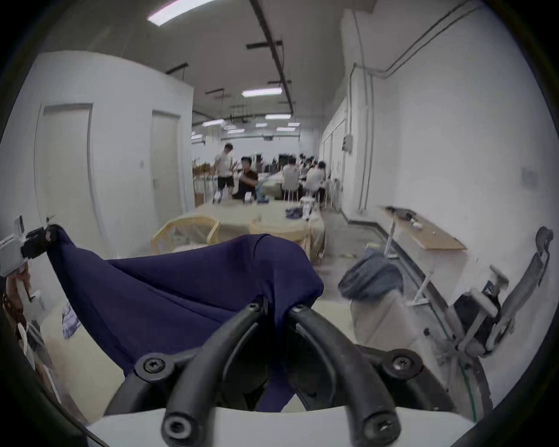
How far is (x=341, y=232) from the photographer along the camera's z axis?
299.0 centimetres

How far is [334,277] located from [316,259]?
1.277 ft

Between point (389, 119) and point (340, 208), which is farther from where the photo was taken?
point (340, 208)

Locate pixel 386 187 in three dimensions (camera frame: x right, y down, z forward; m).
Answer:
(1.906, -0.651, 2.580)

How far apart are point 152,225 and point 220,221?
179.5 cm

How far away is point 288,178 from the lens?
163.88 inches

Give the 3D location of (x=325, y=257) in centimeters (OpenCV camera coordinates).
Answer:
(64.1, 47.0, 227.4)

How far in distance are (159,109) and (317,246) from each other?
3.674m

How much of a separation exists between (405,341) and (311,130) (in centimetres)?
714.2

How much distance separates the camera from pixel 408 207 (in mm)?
1928

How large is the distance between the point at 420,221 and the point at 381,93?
8.493 feet

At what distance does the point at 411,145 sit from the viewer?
5.661ft

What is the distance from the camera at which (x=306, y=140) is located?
6231mm

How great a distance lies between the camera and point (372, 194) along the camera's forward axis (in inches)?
120.38

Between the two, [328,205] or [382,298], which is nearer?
[382,298]

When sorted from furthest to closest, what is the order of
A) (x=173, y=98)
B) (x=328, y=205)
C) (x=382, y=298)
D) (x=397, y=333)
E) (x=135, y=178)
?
(x=328, y=205), (x=173, y=98), (x=135, y=178), (x=382, y=298), (x=397, y=333)

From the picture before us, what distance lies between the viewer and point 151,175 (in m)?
2.433

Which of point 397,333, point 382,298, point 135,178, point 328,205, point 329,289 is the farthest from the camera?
point 328,205

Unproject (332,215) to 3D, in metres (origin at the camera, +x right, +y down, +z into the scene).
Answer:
(1.262, -0.201, 3.890)

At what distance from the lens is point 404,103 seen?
161.6 centimetres

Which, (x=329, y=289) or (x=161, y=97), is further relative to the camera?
(x=161, y=97)

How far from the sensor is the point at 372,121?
255.9cm

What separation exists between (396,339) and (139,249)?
10.891 ft
